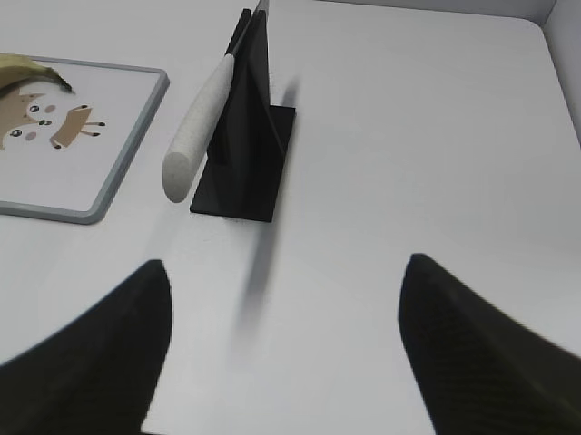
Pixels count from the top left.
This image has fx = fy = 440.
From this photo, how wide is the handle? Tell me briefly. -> Maybe 2.1 centimetres.
